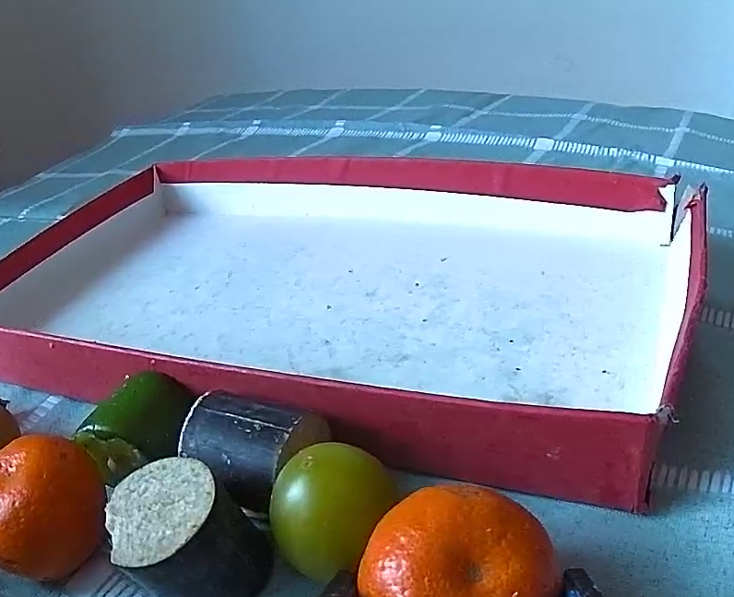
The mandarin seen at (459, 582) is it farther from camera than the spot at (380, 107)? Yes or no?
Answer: No.
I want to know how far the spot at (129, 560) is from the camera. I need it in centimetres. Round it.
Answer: About 15 cm.
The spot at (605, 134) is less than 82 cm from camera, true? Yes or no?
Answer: Yes.
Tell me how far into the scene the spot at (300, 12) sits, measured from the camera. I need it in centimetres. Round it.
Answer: About 89 cm.
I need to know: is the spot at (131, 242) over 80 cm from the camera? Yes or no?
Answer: No.
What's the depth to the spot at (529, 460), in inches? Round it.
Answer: About 7 in.
